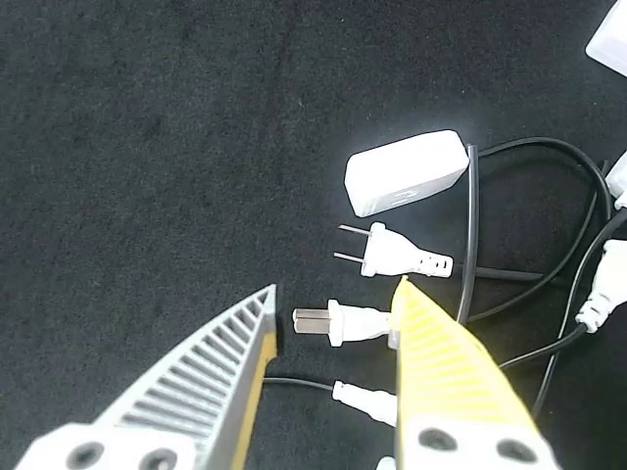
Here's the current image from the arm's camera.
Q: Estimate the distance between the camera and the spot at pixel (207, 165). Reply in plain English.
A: The camera is separated from the spot at pixel (207, 165) by 8.4 inches.
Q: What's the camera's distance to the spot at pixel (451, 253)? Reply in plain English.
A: The depth of the spot at pixel (451, 253) is 8.0 inches.
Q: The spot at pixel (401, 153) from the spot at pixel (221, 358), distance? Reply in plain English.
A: The distance from the spot at pixel (401, 153) to the spot at pixel (221, 358) is 4.8 inches.
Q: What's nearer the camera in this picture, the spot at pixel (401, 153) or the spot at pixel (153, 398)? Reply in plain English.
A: Between the spot at pixel (401, 153) and the spot at pixel (153, 398), the one that comes first in depth is the spot at pixel (153, 398).
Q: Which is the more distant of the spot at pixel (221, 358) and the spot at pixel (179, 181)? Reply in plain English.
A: From the camera's viewpoint, the farther of the spot at pixel (221, 358) and the spot at pixel (179, 181) is the spot at pixel (179, 181).
